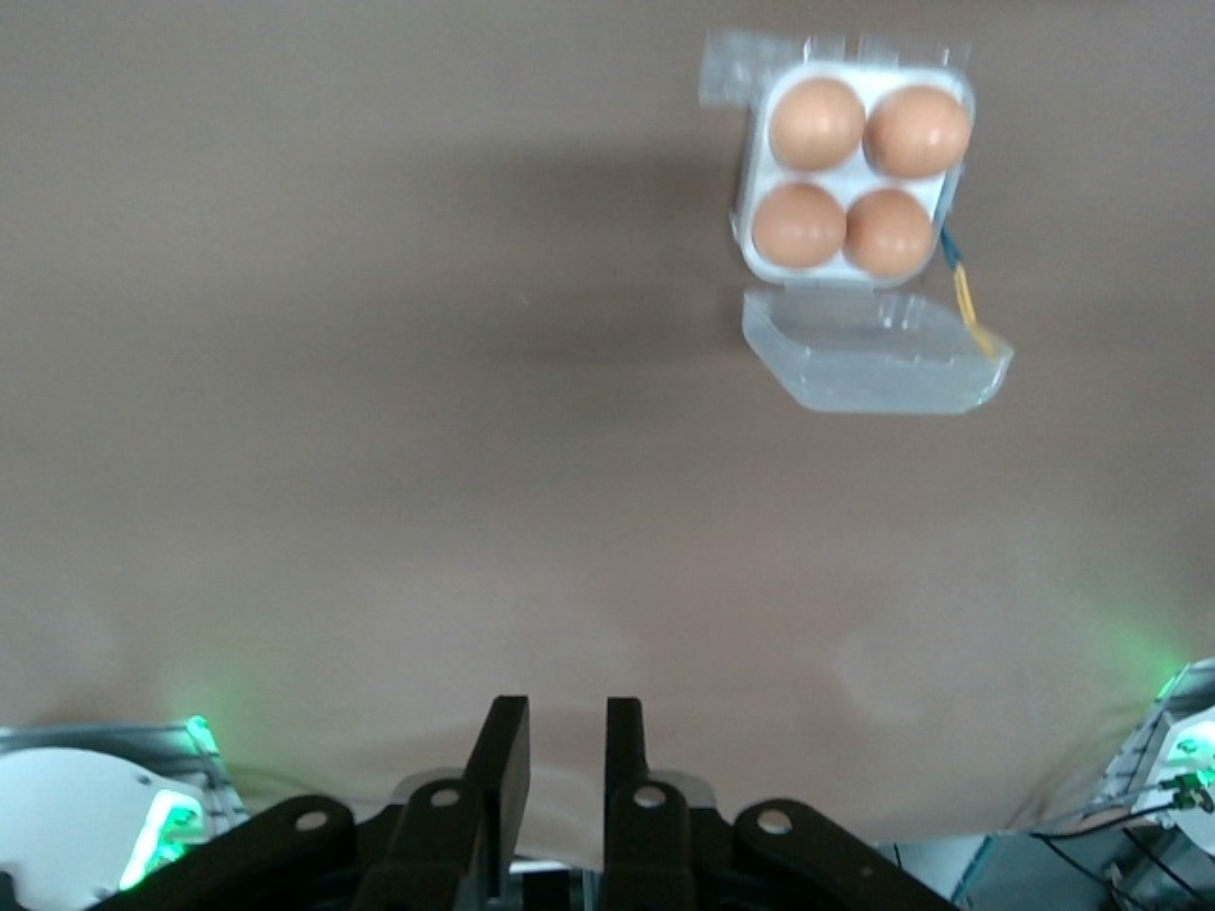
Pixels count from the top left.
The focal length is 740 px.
Question: is the brown egg at (817, 128) thinner than 0.097 m across
Answer: yes

Question: distance from camera to the brown egg at (817, 128) in metres?
Answer: approximately 0.329 m

